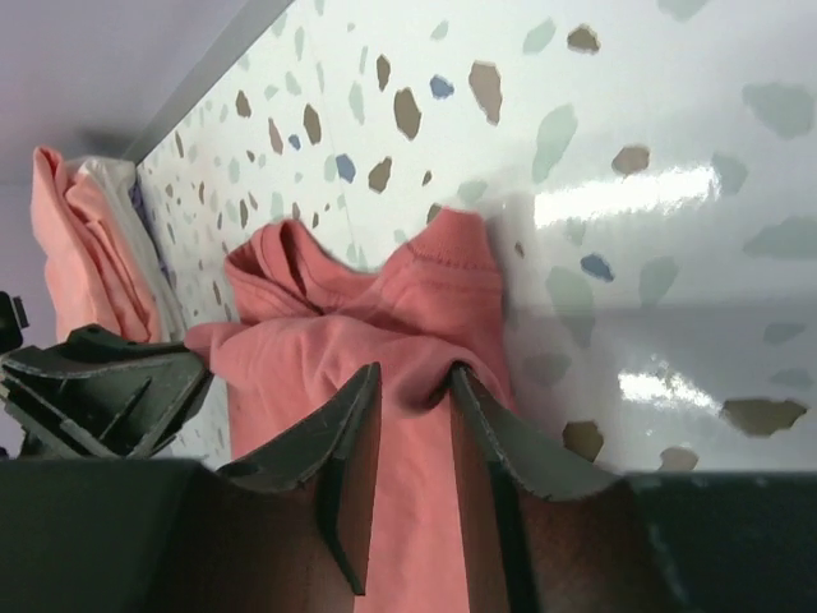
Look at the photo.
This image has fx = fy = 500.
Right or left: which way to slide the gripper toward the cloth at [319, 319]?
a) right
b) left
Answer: b
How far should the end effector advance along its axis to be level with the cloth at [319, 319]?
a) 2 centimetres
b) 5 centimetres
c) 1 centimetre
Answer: b
